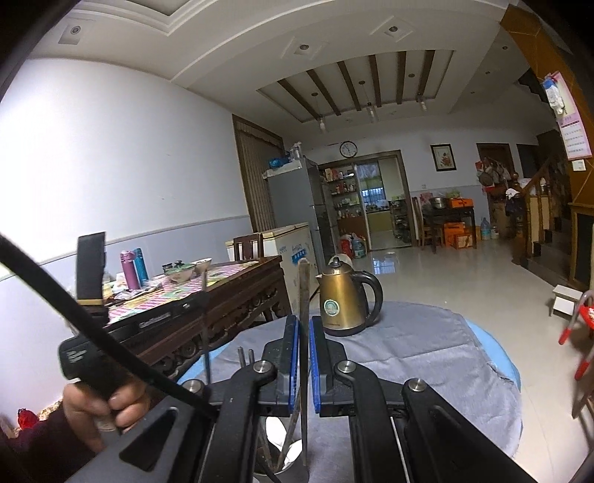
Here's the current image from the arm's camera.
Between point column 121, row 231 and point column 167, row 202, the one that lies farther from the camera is point column 167, row 202.
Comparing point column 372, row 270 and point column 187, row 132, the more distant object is point column 372, row 270.
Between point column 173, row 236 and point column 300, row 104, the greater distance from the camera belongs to point column 300, row 104.
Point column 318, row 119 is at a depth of 349 cm.
